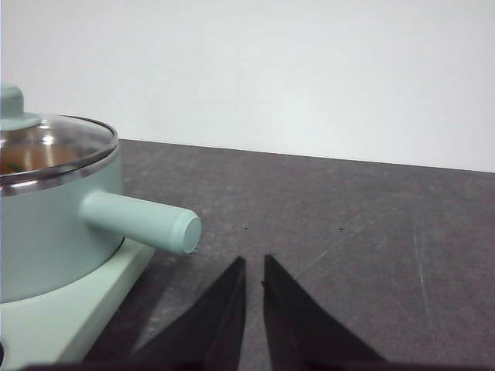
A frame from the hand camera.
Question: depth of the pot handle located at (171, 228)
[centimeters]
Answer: 22.5 centimeters.

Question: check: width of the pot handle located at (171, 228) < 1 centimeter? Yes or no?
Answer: No.

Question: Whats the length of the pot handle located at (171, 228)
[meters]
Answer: 0.087 meters.

